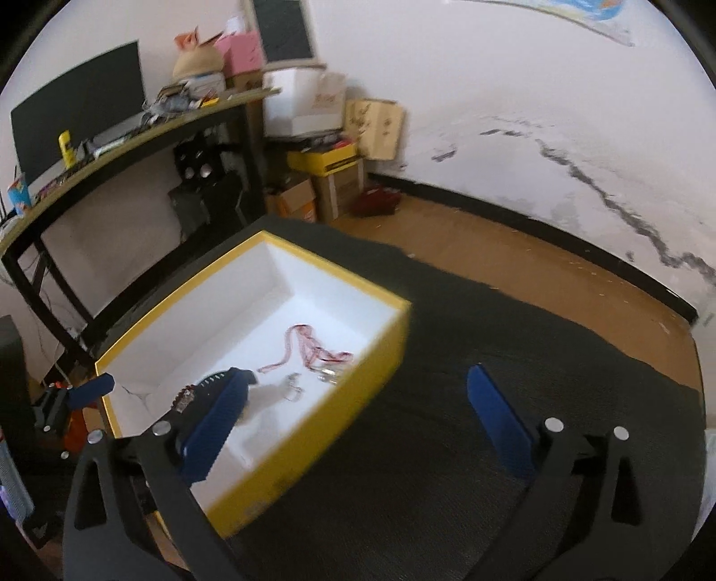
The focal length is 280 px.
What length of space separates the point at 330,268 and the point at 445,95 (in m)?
1.327

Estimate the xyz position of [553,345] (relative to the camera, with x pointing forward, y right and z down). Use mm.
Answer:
(325, 284, 77)

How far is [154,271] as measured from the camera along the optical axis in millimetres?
1103

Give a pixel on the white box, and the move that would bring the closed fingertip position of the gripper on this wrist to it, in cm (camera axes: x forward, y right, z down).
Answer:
(308, 105), offset (92.2, -23.9, -91.7)

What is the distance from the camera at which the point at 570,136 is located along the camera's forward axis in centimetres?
83.4

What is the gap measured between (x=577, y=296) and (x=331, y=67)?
1848 millimetres

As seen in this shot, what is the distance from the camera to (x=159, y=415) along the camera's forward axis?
0.270m

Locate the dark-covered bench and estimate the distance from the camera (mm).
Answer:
(470, 357), 330 mm

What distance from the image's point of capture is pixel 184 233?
114.6 cm

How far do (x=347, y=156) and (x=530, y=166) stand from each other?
92.3 cm

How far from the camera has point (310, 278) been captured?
353 millimetres

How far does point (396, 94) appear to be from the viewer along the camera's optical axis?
1.207 m

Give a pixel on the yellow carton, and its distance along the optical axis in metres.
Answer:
(328, 162), 1.153 metres

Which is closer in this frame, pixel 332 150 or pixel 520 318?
pixel 520 318

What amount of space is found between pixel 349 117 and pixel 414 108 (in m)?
0.371

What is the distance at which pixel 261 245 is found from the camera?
1.217ft

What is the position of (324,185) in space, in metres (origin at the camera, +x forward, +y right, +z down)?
(1.240, -0.171, -0.517)

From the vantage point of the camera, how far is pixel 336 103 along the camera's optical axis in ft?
3.929

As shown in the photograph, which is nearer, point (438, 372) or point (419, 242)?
point (438, 372)

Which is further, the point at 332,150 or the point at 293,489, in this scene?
the point at 332,150
